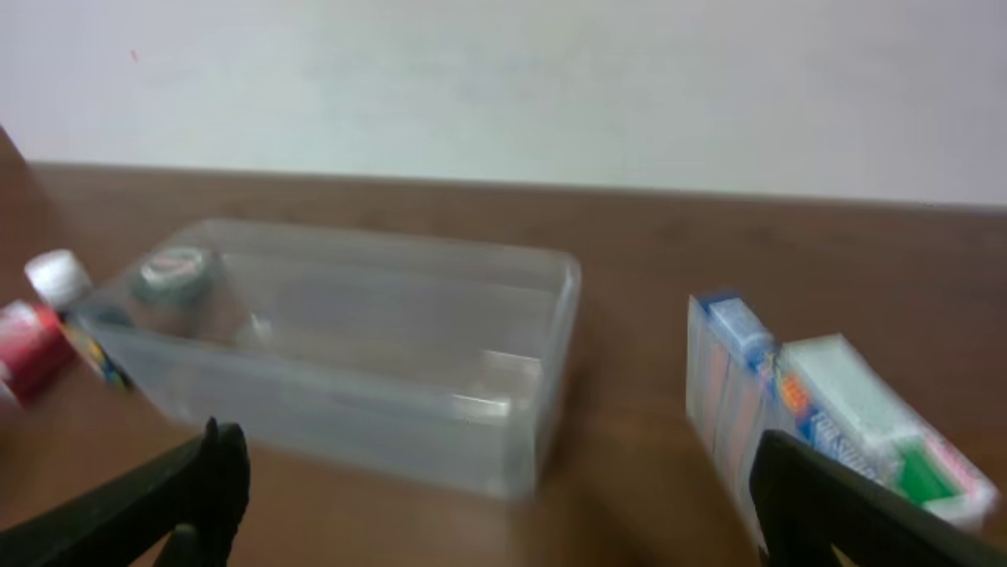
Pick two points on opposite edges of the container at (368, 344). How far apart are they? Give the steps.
Real size ≈ 15.8 cm
Opposite edges: (306, 451), (344, 230)
Size in the image = √((344 - 306)² + (451 - 230)²) = 224 px
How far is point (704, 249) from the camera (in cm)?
49.7
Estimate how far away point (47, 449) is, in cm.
37.7
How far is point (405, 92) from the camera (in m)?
0.593
